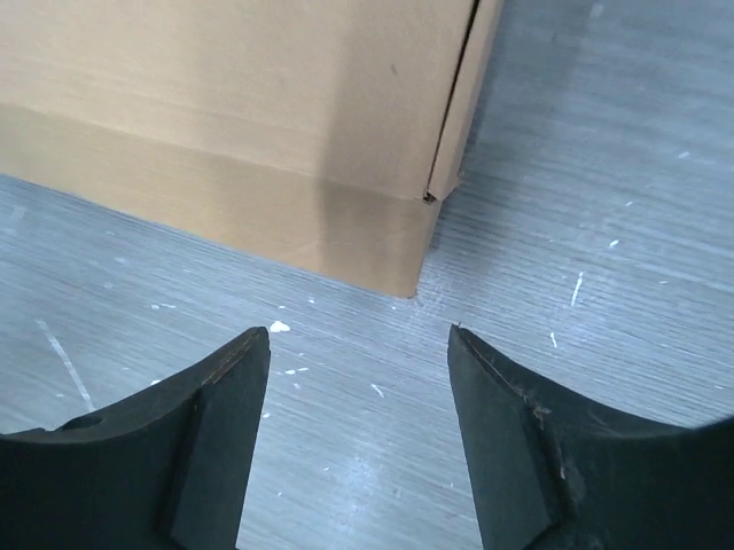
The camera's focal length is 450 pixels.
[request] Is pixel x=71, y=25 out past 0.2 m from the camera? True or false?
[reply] false
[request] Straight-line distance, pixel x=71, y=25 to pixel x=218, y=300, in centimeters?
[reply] It's about 14.7 cm.
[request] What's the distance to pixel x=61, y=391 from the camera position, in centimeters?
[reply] Estimated at 32.5 cm.
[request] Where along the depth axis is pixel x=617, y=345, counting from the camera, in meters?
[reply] Depth: 0.204 m.
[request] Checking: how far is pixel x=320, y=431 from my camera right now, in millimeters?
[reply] Around 269 mm.
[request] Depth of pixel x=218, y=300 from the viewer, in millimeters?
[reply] That's 259 mm.
